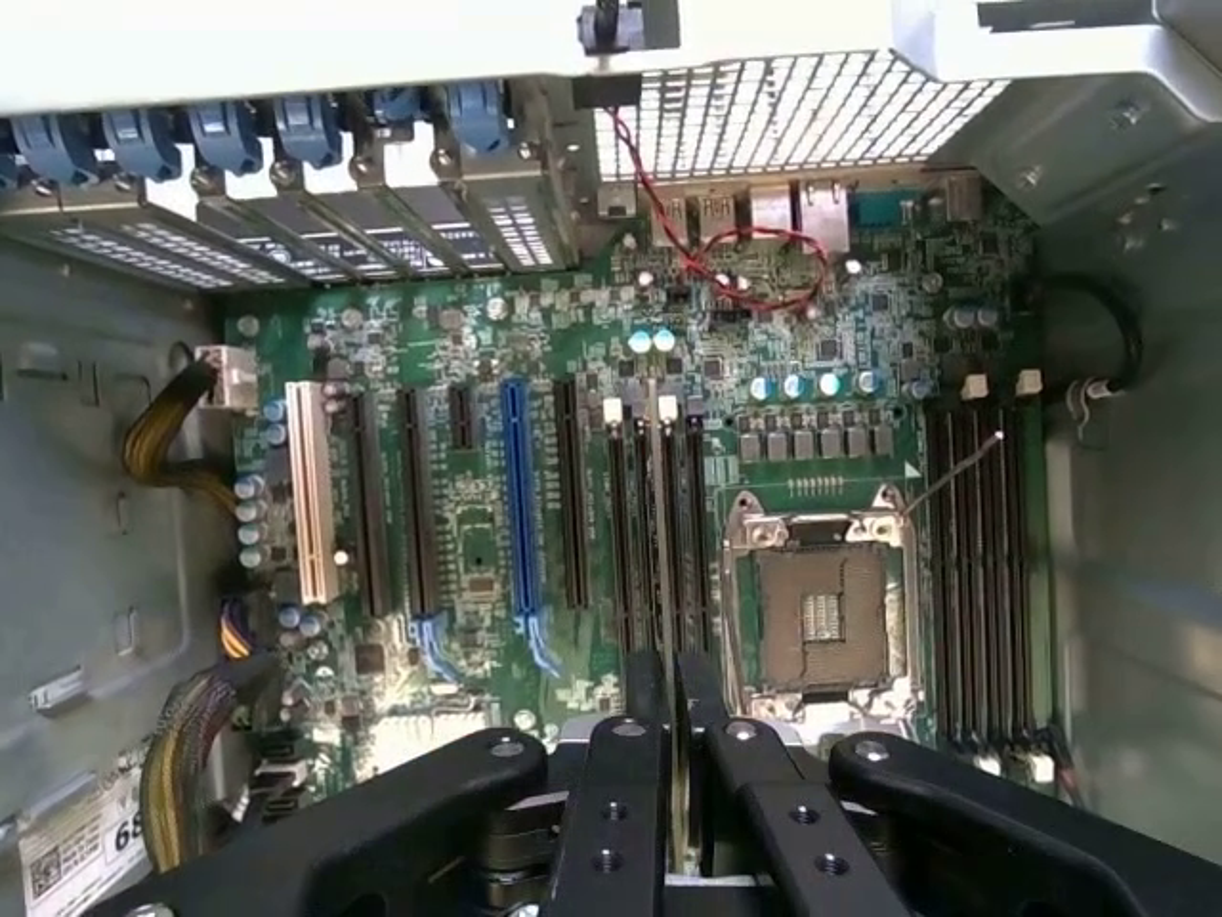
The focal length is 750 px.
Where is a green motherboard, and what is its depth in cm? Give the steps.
Location: (499, 478)
Edges: (257, 520), (1041, 458)
Size in pixels = √((1041 − 257)² + (520 − 458)²) = 786 px
Real size ≈ 31.5 cm
Distance from the camera = focal length × real size / size in pixels = 750 × 31.5 / 786 = 30.1 cm
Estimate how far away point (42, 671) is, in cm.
21.0
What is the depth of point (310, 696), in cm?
30.7
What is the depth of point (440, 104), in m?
0.18
